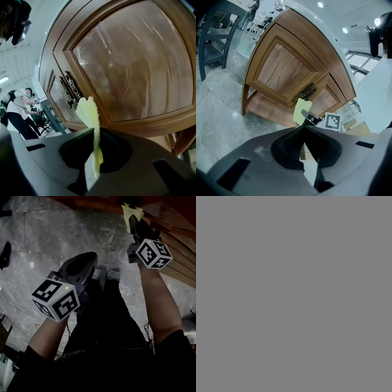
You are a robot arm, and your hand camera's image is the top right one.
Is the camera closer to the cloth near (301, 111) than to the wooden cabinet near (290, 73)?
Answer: No
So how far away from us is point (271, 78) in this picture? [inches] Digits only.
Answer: 10
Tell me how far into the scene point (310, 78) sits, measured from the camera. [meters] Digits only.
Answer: 0.23
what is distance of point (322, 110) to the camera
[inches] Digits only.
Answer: 14
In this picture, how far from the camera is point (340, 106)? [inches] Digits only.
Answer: 13
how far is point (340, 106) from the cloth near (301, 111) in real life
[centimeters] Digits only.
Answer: 28
